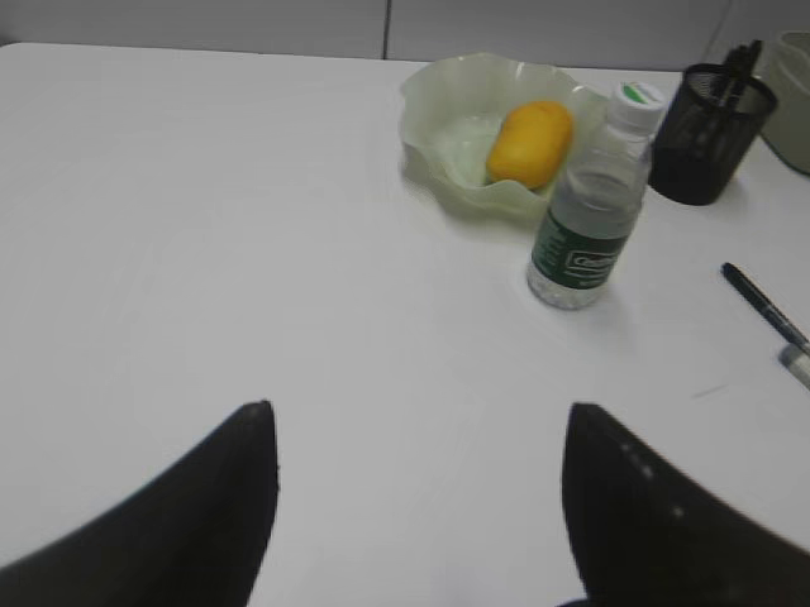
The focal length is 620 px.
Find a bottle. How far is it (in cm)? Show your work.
Position in the image: (591, 209)
Opposite edges: (556, 307), (639, 85)
Apparent size = √((639 − 556)² + (307 − 85)²) = 237 px
Actual size ≈ 17.0 cm
Distance from the camera = focal length × actual size / apparent size = 620 × 17.0 / 237 = 44.5 cm
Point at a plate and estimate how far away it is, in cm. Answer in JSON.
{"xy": [444, 120], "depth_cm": 61.1}
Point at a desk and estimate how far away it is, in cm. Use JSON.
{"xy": [252, 253], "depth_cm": 47.8}
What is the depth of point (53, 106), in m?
0.57
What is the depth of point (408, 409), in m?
0.40
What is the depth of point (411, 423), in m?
0.40
